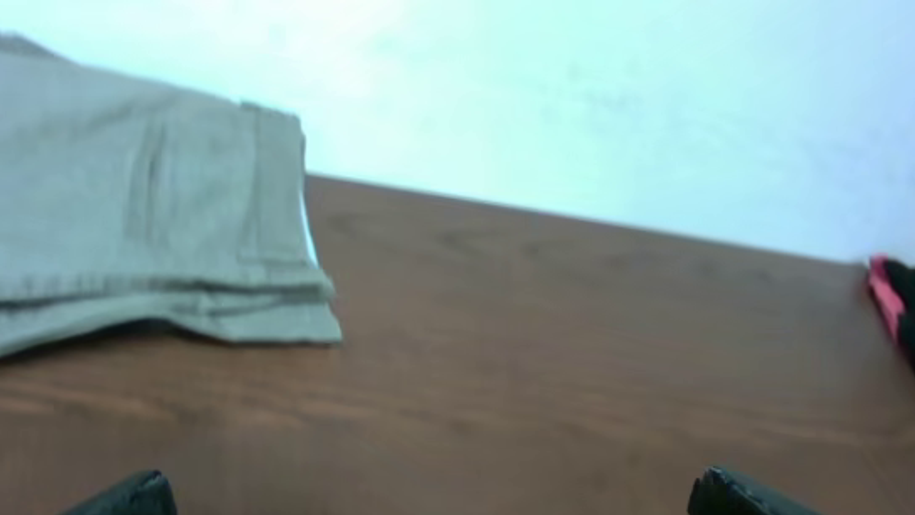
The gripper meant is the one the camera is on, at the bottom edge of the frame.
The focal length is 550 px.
Input: How far would the fingers have to move in a straight line to touch the cloth @ (100, 185)?
Output: 0.332 m
